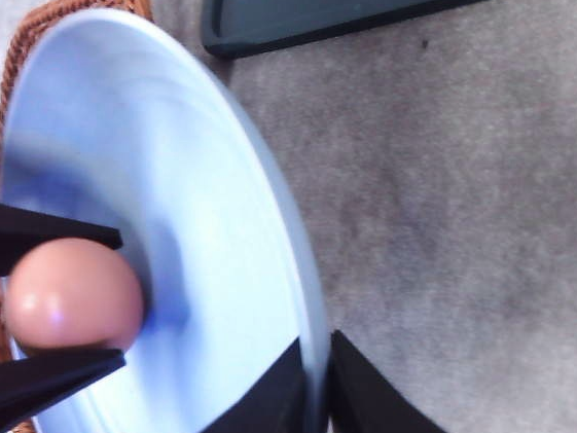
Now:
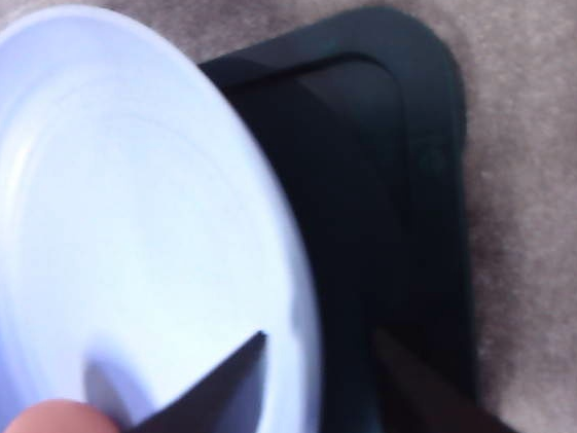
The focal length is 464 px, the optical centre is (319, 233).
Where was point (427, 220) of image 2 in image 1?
out of view
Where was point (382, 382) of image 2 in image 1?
on the gripper
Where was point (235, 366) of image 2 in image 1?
on the gripper
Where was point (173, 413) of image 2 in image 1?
on the gripper
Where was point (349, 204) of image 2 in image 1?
out of view
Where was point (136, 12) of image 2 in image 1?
out of view
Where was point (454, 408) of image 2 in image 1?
on the gripper
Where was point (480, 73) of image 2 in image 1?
out of view
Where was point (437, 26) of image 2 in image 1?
out of view
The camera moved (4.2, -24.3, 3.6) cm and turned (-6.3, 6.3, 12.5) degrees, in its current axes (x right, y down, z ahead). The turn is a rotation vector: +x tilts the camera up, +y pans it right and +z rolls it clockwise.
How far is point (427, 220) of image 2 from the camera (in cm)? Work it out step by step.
In image 1: out of view, so can't triangulate
Depth by eye ≈ 11.0 cm
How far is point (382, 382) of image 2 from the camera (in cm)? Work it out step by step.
In image 1: it moves with the camera, so can't triangulate
Depth by eye ≈ 10.9 cm
